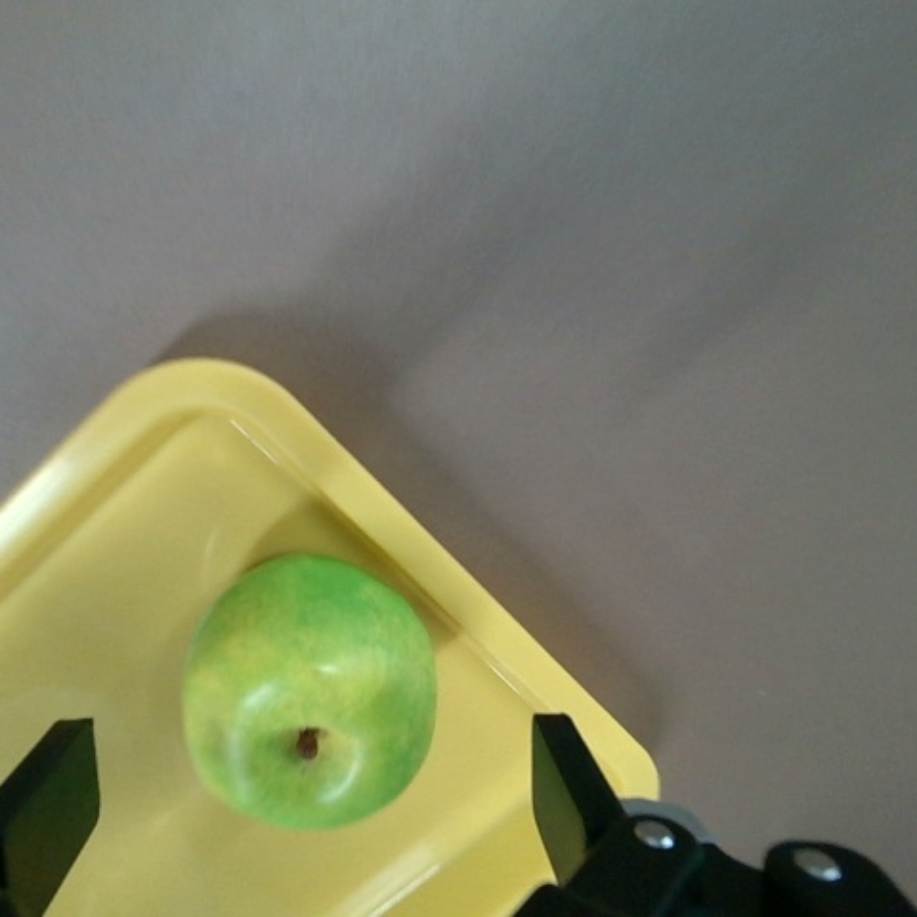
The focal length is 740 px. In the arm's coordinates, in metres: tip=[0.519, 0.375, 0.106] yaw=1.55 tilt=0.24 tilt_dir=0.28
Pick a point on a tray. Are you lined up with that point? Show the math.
Tray: pixel (63, 612)
Going straight down, the gripper lands at: (310, 602)
Offset right in the image ~ -0.088 m
Offset up in the image ~ -0.027 m
Image right, in the arm's axes = (cos(yaw), sin(yaw)) = (cos(1.55), sin(1.55)) = (0.021, 1.000)
Image up, in the arm's axes = (-sin(yaw), cos(yaw)) = (-1.000, 0.021)
Move = offset right * image right + offset up * image up = -0.088 * (0.021, 1.000) + (-0.027) * (-1.000, 0.021) = (0.025, -0.089) m
New position = tip + move = (0.519, 0.375) + (0.025, -0.089) = (0.544, 0.286) m
Length of the move = sqrt(0.025**2 + (-0.089)**2) = 0.092 m
Lined up (within 0.02 m)? 0.092 >= 0.02, so no
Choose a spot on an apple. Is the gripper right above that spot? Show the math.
Apple: pixel (310, 669)
Going straight down, the gripper lands at: (310, 602)
Offset right in the image ~ -0.001 m
Offset up in the image ~ -0.012 m
Image right, in the arm's axes = (cos(yaw), sin(yaw)) = (cos(1.55), sin(1.55)) = (0.021, 1.000)
Image up, in the arm's axes = (-sin(yaw), cos(yaw)) = (-1.000, 0.021)
Move = offset right * image right + offset up * image up = -0.001 * (0.021, 1.000) + (-0.012) * (-1.000, 0.021) = (0.012, -0.001) m
New position = tip + move = (0.519, 0.375) + (0.012, -0.001) = (0.531, 0.374) m
Length of the move = sqrt(0.012**2 + (-0.001)**2) = 0.012 m
Lined up (within 0.02 m)? 0.012 < 0.02, so yes
